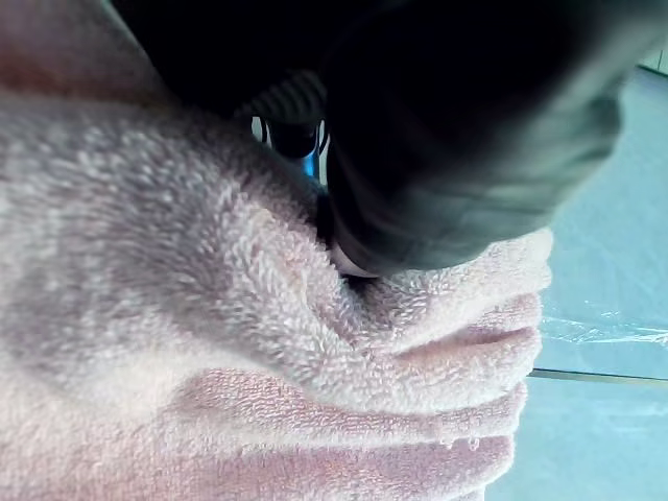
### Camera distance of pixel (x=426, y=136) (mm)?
56 millimeters

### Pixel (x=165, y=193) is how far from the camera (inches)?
3.4 inches

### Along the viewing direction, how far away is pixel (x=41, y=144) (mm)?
76 millimeters

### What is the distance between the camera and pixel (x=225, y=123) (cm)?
8.7 centimeters

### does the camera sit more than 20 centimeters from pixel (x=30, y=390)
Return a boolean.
False

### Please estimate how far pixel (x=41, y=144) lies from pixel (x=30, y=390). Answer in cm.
6.6 centimeters

